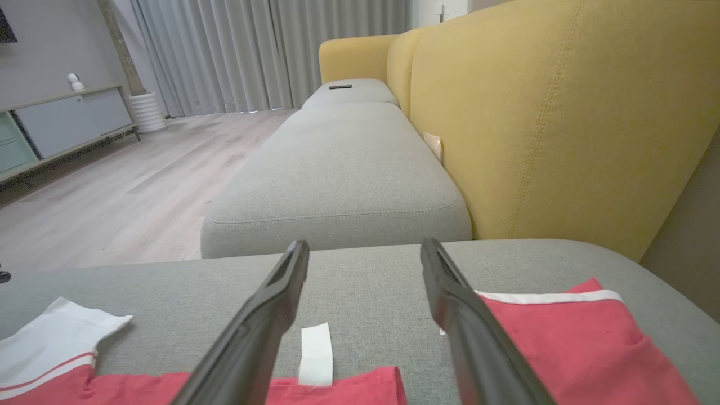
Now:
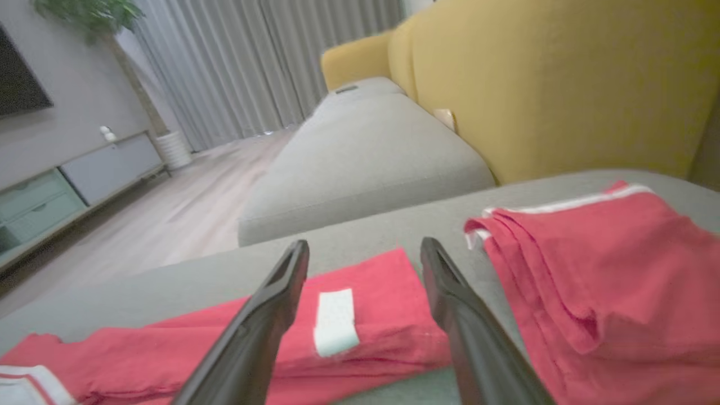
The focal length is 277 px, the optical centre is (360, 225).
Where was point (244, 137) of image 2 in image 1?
[226, 111]
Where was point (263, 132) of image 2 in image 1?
[247, 109]
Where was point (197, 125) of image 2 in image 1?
[177, 89]
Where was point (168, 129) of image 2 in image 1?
[144, 89]
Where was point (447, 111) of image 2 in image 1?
[437, 139]
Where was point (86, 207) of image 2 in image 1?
[38, 160]
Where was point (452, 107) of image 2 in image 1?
[442, 136]
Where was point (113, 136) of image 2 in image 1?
[82, 87]
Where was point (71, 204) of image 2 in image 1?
[21, 154]
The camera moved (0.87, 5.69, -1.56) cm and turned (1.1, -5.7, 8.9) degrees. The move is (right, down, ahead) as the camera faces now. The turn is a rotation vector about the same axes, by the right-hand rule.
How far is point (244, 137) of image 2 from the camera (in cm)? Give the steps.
In image 1: (226, 111)
Lens distortion: small
With the camera's turn undone = (226, 111) rotated by (-1.1, 5.7, -8.9) degrees = (245, 141)
Shift in y = 141 - 137 = 4 px, too small to triangulate
Estimated depth ≈ 368.6 cm
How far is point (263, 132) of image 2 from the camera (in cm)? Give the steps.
In image 1: (247, 109)
Lens distortion: small
With the camera's turn undone = (247, 109) rotated by (-1.1, 5.7, -8.9) degrees = (263, 135)
Shift in y = 135 - 132 = 3 px, too small to triangulate
Estimated depth ≈ 365.6 cm
